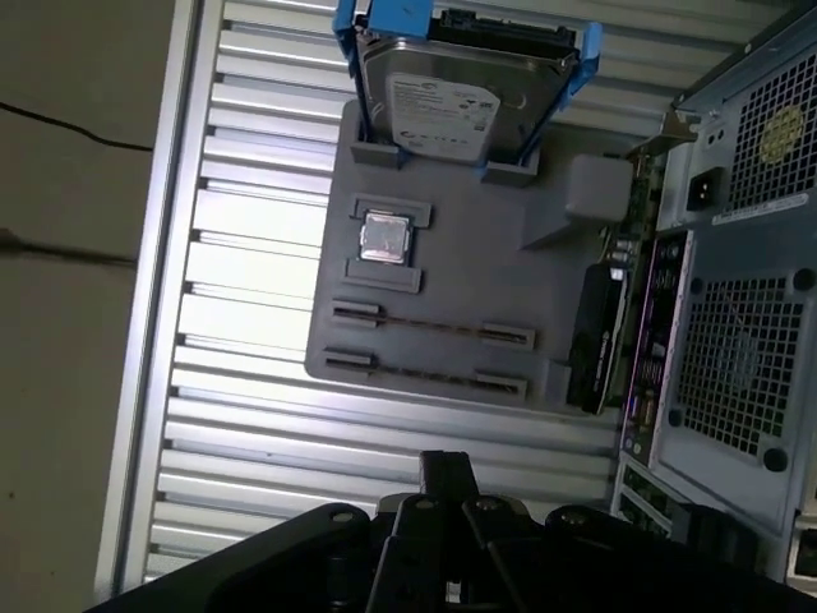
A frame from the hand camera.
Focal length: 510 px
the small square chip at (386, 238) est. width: 3.5 centimeters
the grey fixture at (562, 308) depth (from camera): 36.9 centimeters
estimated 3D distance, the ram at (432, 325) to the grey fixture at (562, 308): 9.6 centimeters
